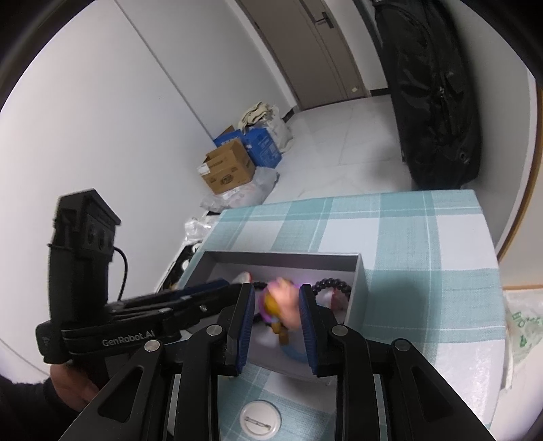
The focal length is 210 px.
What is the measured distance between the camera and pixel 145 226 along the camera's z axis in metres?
0.936

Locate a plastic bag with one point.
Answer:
(523,332)

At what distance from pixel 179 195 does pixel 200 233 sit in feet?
0.854

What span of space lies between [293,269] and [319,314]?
0.364 ft

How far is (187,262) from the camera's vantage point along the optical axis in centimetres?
105.2

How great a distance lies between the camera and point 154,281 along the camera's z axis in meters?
0.974

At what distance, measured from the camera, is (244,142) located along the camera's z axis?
3.934 feet

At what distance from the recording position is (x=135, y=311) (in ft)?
0.338

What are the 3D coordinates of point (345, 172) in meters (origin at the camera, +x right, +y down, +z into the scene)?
(0.371, -0.340, 1.047)

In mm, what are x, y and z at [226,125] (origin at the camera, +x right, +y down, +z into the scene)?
(-370, -822, 1373)

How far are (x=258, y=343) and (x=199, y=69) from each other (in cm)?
169.1

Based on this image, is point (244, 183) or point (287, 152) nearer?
point (244, 183)

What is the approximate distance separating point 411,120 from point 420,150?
6.4cm

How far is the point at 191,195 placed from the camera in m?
1.162

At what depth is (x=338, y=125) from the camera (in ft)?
4.938

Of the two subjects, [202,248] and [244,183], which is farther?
[244,183]

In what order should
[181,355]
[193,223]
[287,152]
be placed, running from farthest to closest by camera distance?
[287,152] → [193,223] → [181,355]

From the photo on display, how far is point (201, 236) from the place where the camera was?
1.099 m
